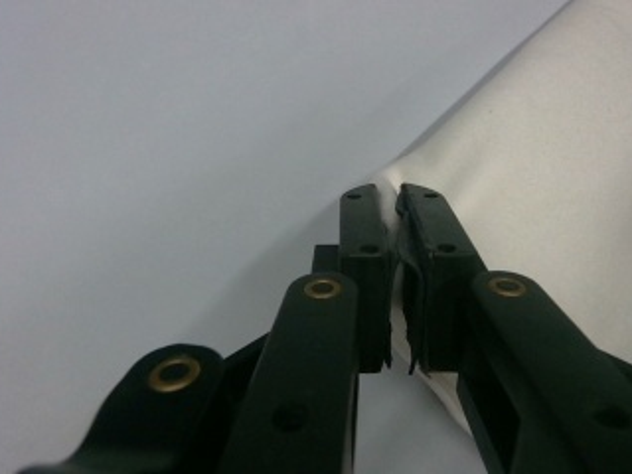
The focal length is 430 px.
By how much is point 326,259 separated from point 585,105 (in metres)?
0.11

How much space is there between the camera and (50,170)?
0.474 ft

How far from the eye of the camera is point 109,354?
0.12 meters

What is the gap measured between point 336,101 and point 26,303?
0.371 ft

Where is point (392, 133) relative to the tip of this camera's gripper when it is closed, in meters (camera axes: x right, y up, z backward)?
(0.011, 0.031, -0.037)

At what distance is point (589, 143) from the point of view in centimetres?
13.3

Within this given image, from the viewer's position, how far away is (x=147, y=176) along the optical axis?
14.3 centimetres

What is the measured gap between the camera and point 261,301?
0.13 metres

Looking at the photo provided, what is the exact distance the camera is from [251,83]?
0.505 feet

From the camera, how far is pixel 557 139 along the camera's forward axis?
5.25 inches

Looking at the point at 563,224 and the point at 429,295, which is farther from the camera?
the point at 563,224

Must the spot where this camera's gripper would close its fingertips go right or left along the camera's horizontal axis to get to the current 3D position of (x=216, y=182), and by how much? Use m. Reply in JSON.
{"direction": "left", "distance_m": 0.047}

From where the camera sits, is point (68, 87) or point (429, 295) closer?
point (429, 295)

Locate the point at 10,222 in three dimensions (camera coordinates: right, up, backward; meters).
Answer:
(-0.092, 0.005, -0.139)

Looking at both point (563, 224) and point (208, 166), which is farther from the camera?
point (208, 166)

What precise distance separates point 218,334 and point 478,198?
86 mm

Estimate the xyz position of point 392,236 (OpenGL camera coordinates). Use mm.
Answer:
(19, 0, -105)

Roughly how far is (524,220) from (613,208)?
0.03m

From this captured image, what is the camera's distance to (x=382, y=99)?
148mm

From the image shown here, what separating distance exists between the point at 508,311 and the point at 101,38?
16.7 cm

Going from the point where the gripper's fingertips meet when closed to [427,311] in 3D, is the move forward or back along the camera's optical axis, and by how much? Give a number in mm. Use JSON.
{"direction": "back", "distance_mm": 27}

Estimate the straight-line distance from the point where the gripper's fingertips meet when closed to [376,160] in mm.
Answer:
40

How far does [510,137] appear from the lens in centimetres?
13.3

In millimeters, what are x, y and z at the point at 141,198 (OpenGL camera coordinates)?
(-54, 12, -140)

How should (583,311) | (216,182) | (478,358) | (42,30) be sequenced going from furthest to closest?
(42,30), (216,182), (583,311), (478,358)

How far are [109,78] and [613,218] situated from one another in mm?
173

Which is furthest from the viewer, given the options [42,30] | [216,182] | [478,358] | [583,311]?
[42,30]
